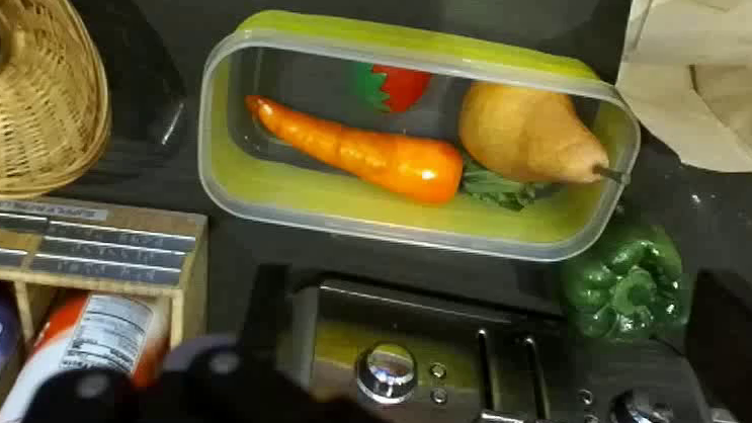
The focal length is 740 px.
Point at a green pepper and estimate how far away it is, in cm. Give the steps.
Location: (624, 278)
Edges: (561, 288), (680, 262)
Apparent size = √((680 - 561)² + (288 - 262)²) = 122 px
Actual size ≈ 7.1 cm
Depth = focal length × actual size / apparent size = 740 × 7.1 / 122 = 43.1 cm
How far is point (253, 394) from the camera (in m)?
0.106
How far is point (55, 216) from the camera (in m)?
0.485
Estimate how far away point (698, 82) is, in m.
0.422
